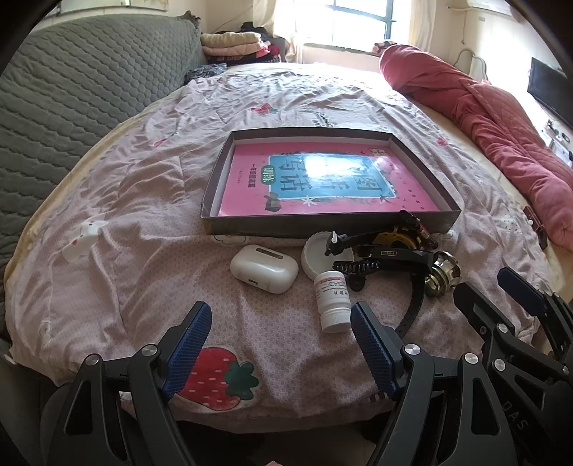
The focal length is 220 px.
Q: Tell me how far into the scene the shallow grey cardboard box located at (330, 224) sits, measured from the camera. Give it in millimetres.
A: 210
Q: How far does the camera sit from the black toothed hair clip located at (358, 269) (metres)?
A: 0.191
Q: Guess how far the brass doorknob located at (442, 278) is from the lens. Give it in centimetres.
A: 17.1
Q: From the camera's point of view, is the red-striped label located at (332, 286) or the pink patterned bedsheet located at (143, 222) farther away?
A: pink patterned bedsheet
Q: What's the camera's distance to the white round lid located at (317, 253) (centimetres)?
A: 20.3
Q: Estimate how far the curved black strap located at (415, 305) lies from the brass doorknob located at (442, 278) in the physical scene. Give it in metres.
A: 0.040
